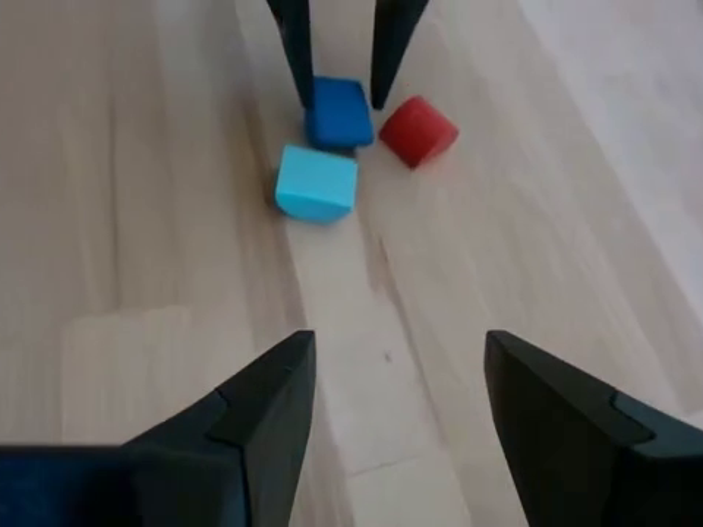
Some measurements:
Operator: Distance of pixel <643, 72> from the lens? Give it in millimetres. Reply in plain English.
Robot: Pixel <643, 72> is at a depth of 396mm.
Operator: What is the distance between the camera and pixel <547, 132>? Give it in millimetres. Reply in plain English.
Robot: The estimated depth of pixel <547, 132> from the camera is 319mm.
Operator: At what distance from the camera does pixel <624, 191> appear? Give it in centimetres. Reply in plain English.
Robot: The z-distance from the camera to pixel <624, 191> is 31.5cm.
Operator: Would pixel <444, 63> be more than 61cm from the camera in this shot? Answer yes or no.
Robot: No.
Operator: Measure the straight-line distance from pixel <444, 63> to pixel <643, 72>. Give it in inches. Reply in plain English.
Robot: The actual distance between pixel <444, 63> and pixel <643, 72> is close to 7.8in.
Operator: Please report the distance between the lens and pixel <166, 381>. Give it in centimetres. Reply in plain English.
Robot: Looking through the camera, pixel <166, 381> is about 18.0cm away.
